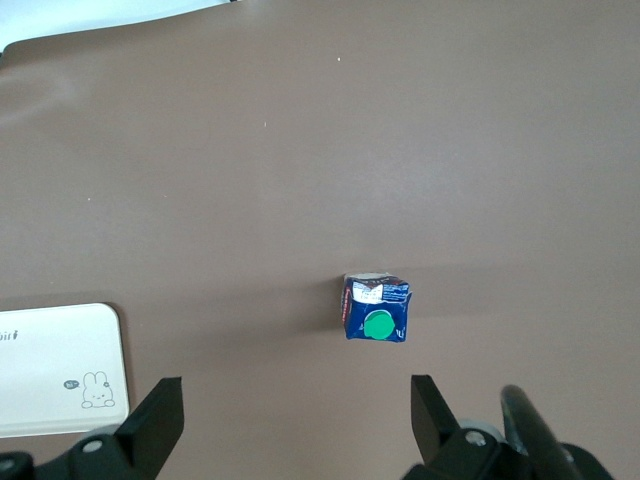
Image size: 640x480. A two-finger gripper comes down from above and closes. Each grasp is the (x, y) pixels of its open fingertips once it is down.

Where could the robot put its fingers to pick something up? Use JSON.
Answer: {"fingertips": [[341, 304], [413, 310]]}

